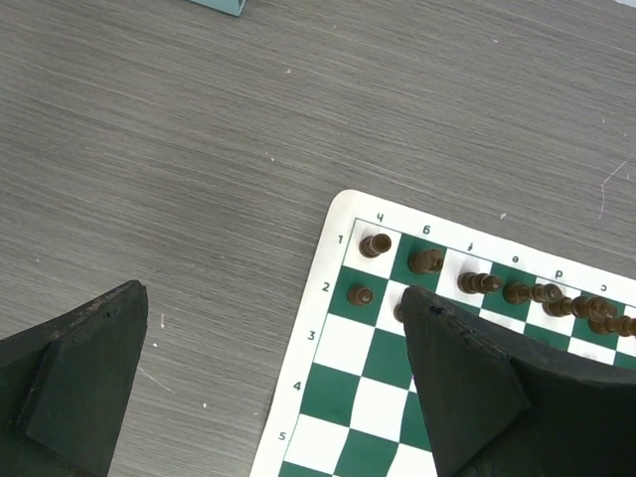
Query: What left-right shift would put the TCP in line with the board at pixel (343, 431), in inches?
Result: 1.9 inches to the right.
Query: how much further forward from the jaw tips to the board
Use inches.
Result: 0.4 inches.
